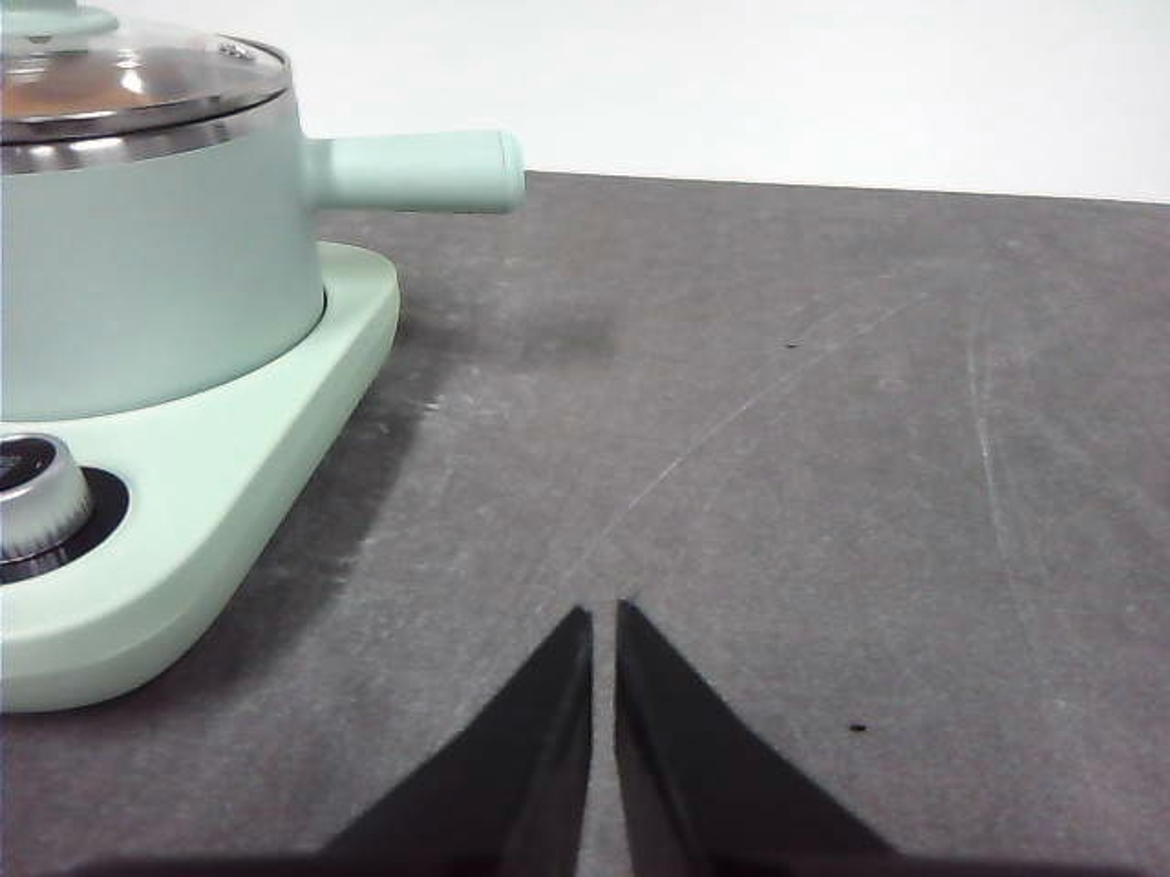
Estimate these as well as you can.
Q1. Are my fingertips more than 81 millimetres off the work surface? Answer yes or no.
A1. yes

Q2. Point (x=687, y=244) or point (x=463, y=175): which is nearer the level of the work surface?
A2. point (x=687, y=244)

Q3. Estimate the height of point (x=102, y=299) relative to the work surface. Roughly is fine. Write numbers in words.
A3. ninety-five millimetres

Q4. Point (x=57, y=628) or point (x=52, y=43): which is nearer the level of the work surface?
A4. point (x=57, y=628)

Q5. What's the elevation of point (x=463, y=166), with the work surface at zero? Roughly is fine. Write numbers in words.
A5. one hundred thirteen millimetres

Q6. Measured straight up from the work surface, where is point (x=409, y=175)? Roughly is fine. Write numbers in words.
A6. one hundred ten millimetres

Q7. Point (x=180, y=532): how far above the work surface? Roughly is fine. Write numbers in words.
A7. fifty-four millimetres

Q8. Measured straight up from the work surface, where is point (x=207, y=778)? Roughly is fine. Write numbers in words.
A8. zero millimetres

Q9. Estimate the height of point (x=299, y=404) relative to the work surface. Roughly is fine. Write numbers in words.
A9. fifty-four millimetres

